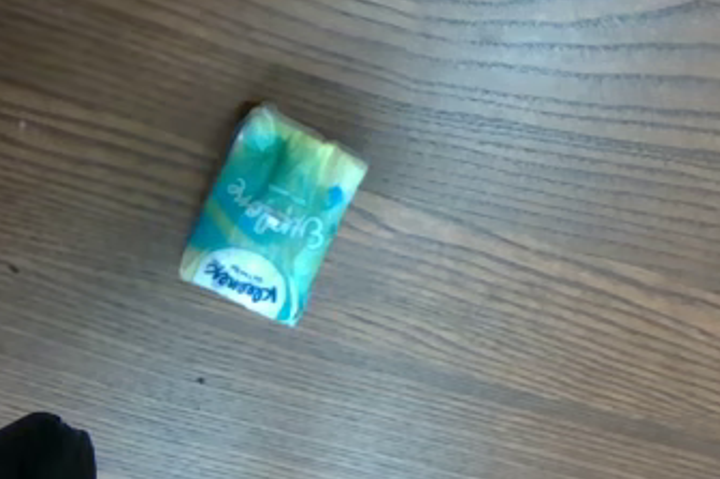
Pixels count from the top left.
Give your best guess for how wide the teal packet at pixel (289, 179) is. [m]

~0.049 m

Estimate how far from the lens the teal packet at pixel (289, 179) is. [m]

~0.263 m

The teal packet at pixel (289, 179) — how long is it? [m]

~0.073 m

